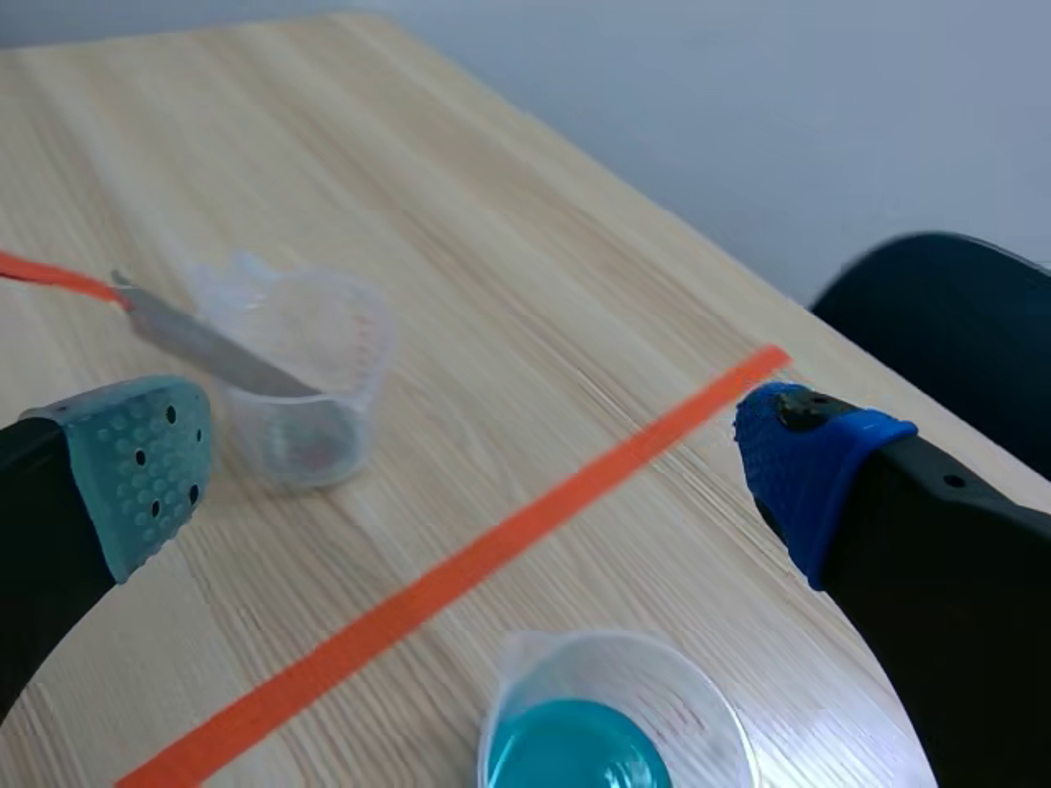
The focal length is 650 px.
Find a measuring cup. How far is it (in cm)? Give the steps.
Pixel: (319, 324)
Opposite edges: (260, 471), (301, 272)
Size in pixels = sqrt((301 - 260)**2 + (471 - 272)**2) = 203 px
Physical size ~ 10.5 cm
Distance = focal length * physical size / size in pixels = 650 * 10.5 / 203 = 33.6 cm
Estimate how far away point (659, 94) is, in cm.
88.4
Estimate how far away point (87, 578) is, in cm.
9.2
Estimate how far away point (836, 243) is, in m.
1.095
